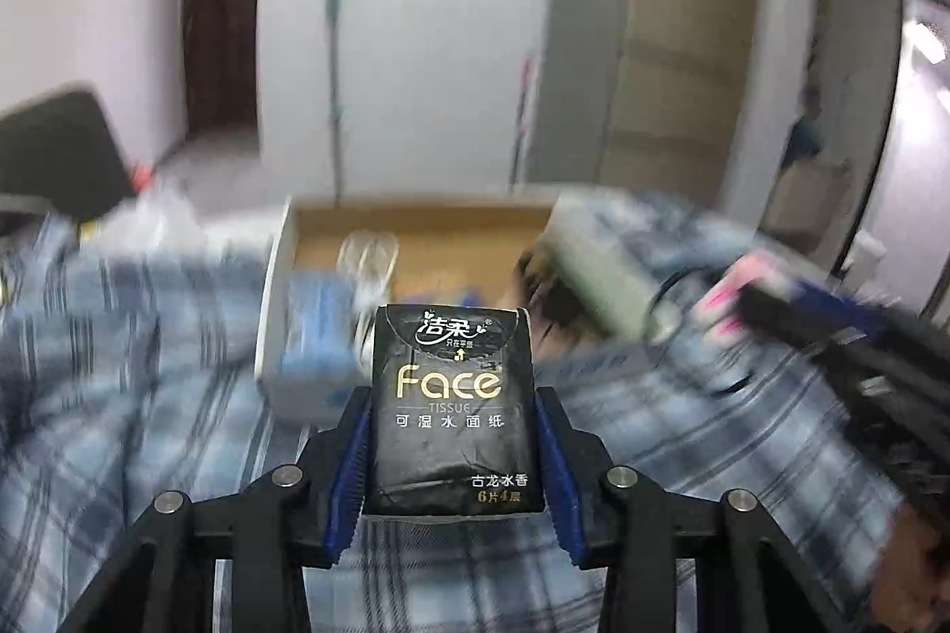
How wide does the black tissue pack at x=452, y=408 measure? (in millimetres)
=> 44
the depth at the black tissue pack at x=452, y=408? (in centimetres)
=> 10.7
